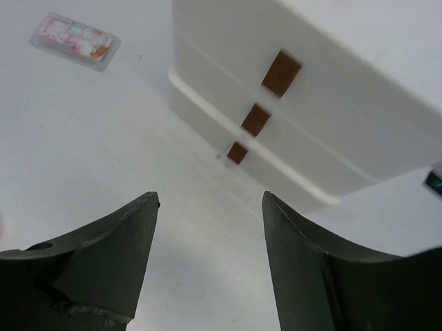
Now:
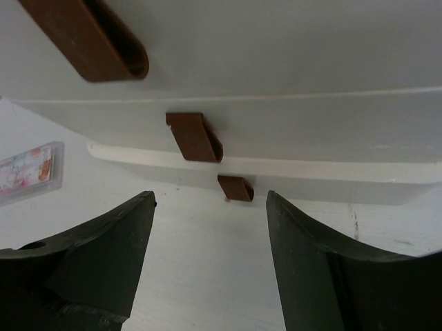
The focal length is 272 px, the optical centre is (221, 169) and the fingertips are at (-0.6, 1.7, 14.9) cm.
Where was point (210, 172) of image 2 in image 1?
[234, 137]
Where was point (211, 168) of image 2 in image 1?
[240, 135]
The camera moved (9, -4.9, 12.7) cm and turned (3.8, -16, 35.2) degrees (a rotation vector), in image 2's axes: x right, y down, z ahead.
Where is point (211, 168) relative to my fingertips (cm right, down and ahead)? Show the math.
Match in image 1: (240, 135)
Lens distortion: small
Corrected for the turn = (240, 135) rotated by (-3.8, 16, -35.2) degrees = (295, 123)
Shift in x = 295 - 211 = 84 px
Pixels from centre = 295 - 221 = 74 px
Depth = (focal length × move right - pixels from centre × move ahead) / shift = (272 × 9 - 74 × 12.7) / 84 = (2448 - 939.8) / 84 = 1508.2 / 84 = 18.0 cm
Right of the camera = (x - centre x) × depth / focal length = (211 - 221) × 18.0 / 272 = -0.7 cm
Down from the camera = (y - centre y) × depth / focal length = (168 - 169) × 18.0 / 272 = -0.1 cm
From the fingertips = (right, down, depth) - fingertips = (-0.7, -0.1, 18.0) - (-0.6, 1.7, 14.9) = (-0.1, -1.8, 3.1) cm
Between the fingers? no
